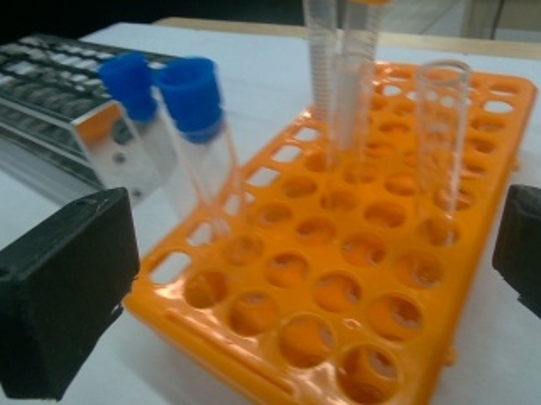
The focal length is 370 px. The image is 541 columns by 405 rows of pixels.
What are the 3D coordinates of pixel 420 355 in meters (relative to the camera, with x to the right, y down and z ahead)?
(0.047, 0.048, 0.112)

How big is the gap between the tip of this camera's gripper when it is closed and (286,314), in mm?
40

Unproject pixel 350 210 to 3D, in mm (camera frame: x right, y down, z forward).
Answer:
(36, 3, 164)

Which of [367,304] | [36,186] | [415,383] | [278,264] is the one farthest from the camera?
[36,186]

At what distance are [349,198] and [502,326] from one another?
94 mm

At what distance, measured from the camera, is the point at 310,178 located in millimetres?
185

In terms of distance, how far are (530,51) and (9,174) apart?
1.819 ft

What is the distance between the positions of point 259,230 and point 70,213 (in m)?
0.097

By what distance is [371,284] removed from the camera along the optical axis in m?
0.135

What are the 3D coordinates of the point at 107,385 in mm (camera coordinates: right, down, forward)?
(-76, 85, 174)

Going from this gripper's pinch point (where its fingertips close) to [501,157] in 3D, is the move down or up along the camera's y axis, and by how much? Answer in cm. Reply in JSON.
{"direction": "up", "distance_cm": 2.8}

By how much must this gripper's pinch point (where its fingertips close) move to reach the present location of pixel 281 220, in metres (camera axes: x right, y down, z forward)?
(-0.009, 0.002, 0.059)

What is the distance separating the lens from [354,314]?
0.418 feet

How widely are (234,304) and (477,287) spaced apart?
0.127 m

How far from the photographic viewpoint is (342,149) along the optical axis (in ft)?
0.654

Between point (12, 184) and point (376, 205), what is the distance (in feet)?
1.017

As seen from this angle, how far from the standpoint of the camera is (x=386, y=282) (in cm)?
13.4

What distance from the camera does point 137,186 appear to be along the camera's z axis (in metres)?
0.270

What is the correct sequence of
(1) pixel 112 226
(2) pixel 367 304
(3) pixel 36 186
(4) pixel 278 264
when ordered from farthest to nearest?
(3) pixel 36 186 → (4) pixel 278 264 → (2) pixel 367 304 → (1) pixel 112 226

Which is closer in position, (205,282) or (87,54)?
(205,282)

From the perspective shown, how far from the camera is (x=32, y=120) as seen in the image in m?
0.274

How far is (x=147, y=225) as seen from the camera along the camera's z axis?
25.5cm

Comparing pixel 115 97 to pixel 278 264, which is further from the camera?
pixel 278 264

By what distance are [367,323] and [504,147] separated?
122mm

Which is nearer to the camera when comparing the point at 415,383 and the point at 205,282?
the point at 415,383

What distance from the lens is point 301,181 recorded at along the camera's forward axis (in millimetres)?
187

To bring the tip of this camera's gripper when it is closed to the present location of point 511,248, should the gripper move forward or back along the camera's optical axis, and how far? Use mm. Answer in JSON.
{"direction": "back", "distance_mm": 34}
